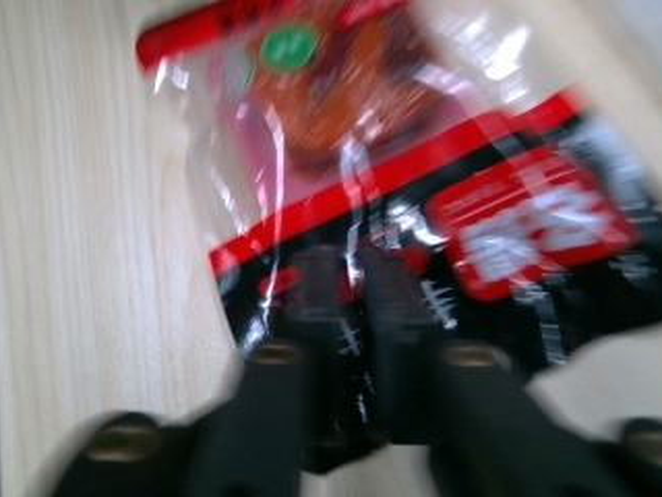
**Please tell me whether the packet at <350, 114> or the surface at <545, 261> is farther from the camera.**
The packet at <350, 114>

**Pick the nearer of the surface at <71, 85> and the surface at <557, 100>.**
The surface at <557, 100>

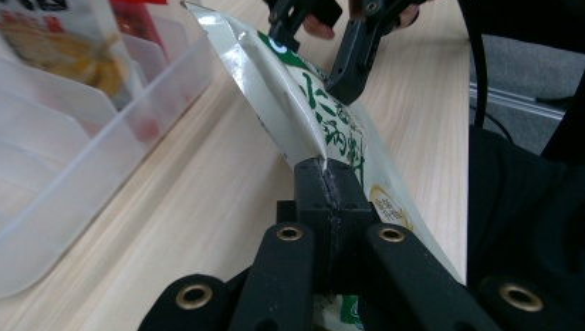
**Please tell me whether the surface at <503, 272> or the surface at <48, 318> is farther from the camera.**
The surface at <503, 272>

**Pick the nearer of the surface at <43, 53> and the surface at <442, 49>.**
The surface at <43, 53>

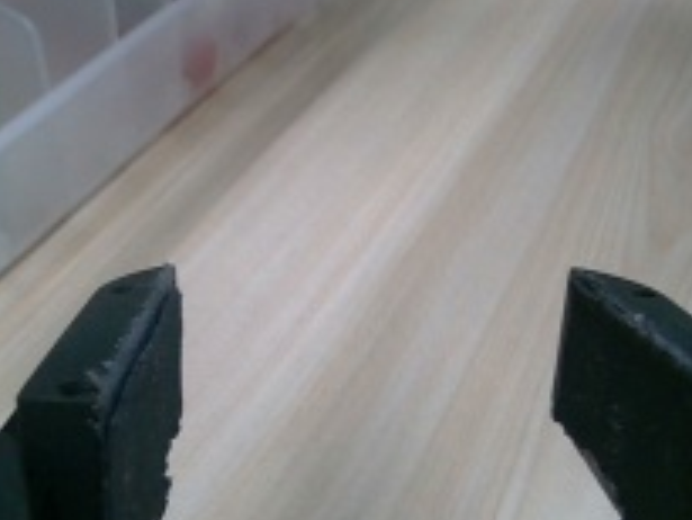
**Please tell me whether the surface at <474, 315> or the surface at <474, 140> is farther from the camera.**
The surface at <474, 140>

**Pick the nearer of the surface at <487, 322> and the surface at <325, 457>.**
The surface at <325, 457>

